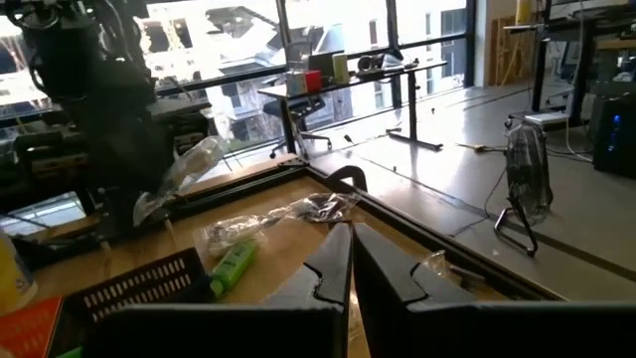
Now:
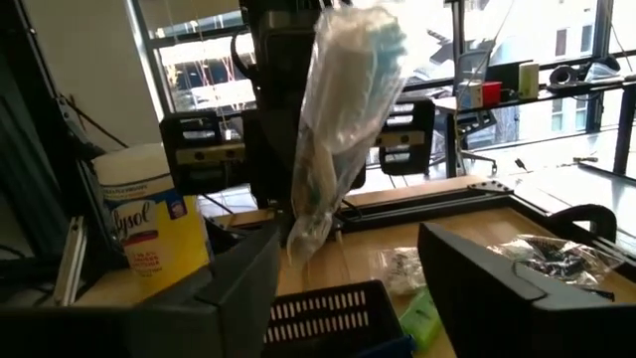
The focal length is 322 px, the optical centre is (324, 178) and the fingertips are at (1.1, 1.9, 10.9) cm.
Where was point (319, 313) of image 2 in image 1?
[146, 286]
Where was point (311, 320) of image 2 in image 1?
[140, 293]
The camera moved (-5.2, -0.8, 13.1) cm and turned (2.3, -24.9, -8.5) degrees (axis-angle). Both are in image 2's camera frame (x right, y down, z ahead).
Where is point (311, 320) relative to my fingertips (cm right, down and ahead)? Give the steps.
Same point in image 1: (140, 293)
Lens distortion: small
With the camera's turn undone = (140, 293) rotated by (-2.3, 24.9, 8.5) degrees = (282, 275)
Parallax in y = 275 − 320 = -45 px
Pixels from centre = 275 − 178 = 97 px
Depth = (focal length × move down − pixels from centre × move ahead) ÷ parallax = (322 × (-0.8) − 97 × 13.1) ÷ (-45) = (-257.6 − 1270.7) ÷ (-45) = -1528.3 ÷ (-45) = 34.0 cm
Right of the camera = (x − centre x) × depth ÷ focal length = (311 − 324) × 34.0 ÷ 322 = -1.4 cm
Down from the camera = (y − centre y) × depth ÷ focal length = (320 − 178) × 34.0 ÷ 322 = 15.0 cm
Offset = (right, down, depth) − fingertips = (-1.4, 15.0, 34.0) − (1.1, 1.9, 10.9) = (-2.5, 13.1, 23.1) cm
Between the fingers? no
